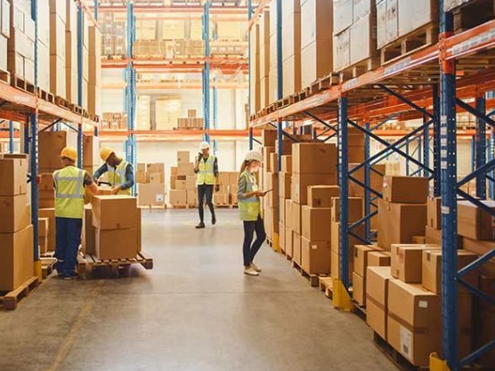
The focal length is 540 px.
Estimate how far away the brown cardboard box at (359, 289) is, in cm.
575.0
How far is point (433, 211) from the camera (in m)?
4.770
